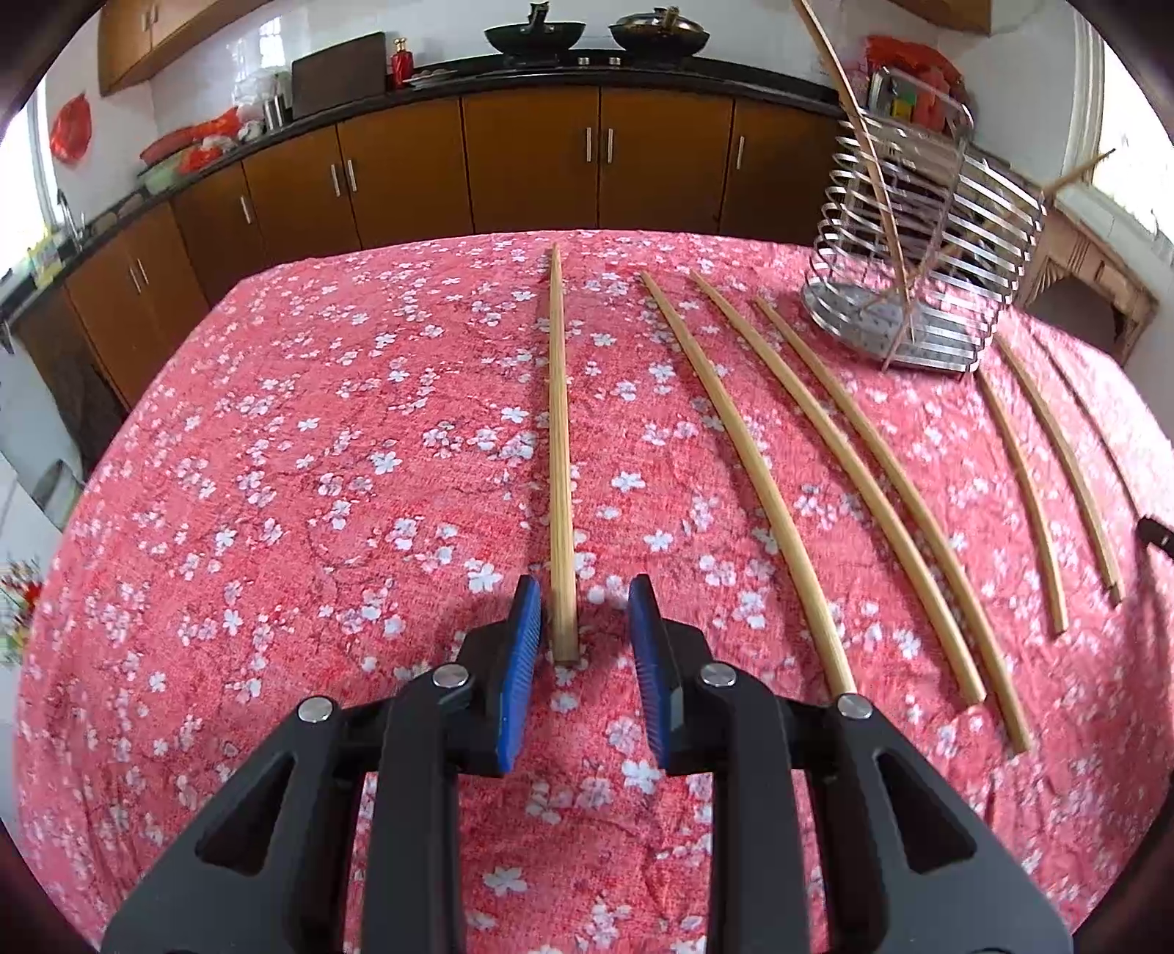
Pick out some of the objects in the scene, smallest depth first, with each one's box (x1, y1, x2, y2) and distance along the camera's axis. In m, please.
1. wooden chopstick: [641, 271, 856, 698]; 0.108 m
2. wooden chopstick: [548, 244, 579, 663]; 0.116 m
3. brown wooden cabinet: [243, 126, 360, 264]; 0.934 m
4. brown wooden cabinet: [338, 98, 473, 248]; 0.963 m
5. brown wooden cabinet: [463, 87, 599, 233]; 0.986 m
6. brown wooden cabinet: [721, 100, 839, 245]; 0.997 m
7. brown wooden cabinet: [599, 89, 733, 233]; 1.025 m

